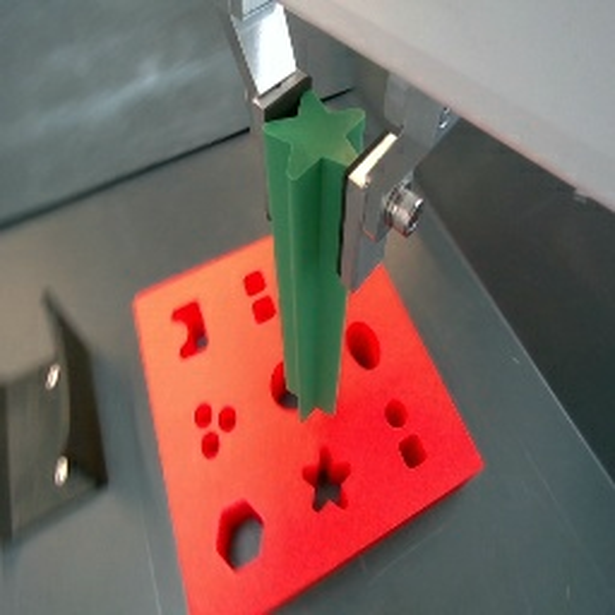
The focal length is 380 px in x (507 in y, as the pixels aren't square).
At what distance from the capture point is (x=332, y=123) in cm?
12.8

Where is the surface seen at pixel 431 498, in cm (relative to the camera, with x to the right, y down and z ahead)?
(9.8, 10.7, 27.9)

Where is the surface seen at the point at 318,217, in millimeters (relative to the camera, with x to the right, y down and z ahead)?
(6, -24, 133)

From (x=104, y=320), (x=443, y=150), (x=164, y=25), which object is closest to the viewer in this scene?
(x=104, y=320)

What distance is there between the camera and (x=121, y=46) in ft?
1.510

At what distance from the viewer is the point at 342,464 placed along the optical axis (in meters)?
0.292

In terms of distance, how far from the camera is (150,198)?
47.4cm

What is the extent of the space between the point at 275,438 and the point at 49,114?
0.412 meters

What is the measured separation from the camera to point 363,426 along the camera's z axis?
0.301m

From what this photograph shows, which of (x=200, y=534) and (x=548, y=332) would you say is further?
(x=548, y=332)

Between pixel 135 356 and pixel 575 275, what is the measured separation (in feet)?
1.363

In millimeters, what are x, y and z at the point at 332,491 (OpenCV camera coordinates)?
(28, 119, 321)

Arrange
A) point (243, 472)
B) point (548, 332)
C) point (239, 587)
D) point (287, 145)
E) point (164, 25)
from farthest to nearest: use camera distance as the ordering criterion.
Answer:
point (164, 25), point (548, 332), point (243, 472), point (239, 587), point (287, 145)

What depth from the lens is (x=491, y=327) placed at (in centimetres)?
39.4

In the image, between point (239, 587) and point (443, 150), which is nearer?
point (239, 587)

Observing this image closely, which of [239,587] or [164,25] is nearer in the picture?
[239,587]

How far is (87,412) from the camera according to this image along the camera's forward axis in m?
0.333

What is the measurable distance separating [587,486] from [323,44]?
19.36 inches

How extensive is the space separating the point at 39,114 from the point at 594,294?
600 millimetres

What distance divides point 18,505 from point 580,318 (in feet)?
1.642

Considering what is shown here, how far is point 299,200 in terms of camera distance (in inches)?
4.73

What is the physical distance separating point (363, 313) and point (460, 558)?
17.2 centimetres

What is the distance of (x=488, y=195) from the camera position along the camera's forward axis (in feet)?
1.280
